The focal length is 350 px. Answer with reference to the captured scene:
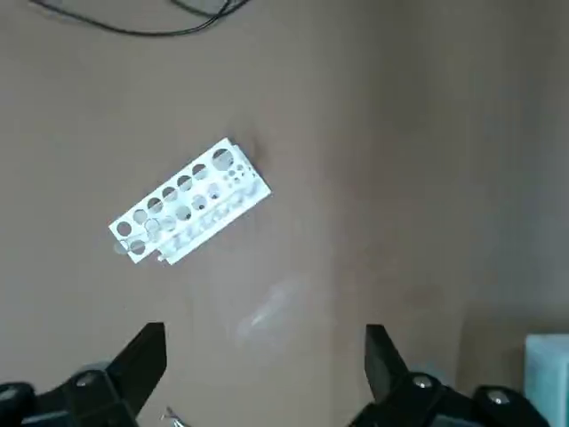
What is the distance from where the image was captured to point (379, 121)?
56.5cm

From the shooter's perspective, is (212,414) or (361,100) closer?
(361,100)

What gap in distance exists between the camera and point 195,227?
0.592 metres

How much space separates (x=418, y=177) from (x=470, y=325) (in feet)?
0.901

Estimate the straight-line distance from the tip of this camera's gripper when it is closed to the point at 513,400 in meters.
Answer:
0.096

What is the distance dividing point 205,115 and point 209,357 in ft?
1.403

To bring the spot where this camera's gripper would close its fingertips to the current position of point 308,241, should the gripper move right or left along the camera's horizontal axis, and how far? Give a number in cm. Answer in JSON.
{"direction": "right", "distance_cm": 4.7}

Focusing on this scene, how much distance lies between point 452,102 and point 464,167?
0.107 meters

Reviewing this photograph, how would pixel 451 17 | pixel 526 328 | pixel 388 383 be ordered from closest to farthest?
1. pixel 388 383
2. pixel 451 17
3. pixel 526 328

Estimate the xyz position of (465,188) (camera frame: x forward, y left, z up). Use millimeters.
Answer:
(571, -298, 50)

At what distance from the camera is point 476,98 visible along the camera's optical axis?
0.554m

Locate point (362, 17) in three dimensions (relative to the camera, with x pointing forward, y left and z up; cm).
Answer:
(54.7, -12.2, 32.2)

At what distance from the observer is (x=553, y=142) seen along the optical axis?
0.556 metres

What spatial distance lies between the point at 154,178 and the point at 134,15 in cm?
26.8

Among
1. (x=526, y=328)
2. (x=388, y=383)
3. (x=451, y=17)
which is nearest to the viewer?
(x=388, y=383)

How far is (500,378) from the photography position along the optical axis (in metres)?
0.604

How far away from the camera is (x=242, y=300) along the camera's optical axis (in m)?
0.610

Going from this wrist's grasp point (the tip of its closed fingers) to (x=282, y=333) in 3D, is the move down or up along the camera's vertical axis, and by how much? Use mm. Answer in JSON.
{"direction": "down", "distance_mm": 153}

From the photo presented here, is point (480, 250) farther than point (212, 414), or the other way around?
point (212, 414)

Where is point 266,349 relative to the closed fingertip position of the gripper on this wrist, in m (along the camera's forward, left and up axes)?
(0.462, 0.027, -0.184)

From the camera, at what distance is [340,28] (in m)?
0.551

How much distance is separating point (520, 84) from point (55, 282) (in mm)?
865

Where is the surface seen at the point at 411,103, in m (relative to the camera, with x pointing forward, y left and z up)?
(0.559, -0.204, 0.187)

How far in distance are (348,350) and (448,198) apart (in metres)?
0.314

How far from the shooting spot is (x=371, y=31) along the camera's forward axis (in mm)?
549

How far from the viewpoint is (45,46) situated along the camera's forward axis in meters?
0.576
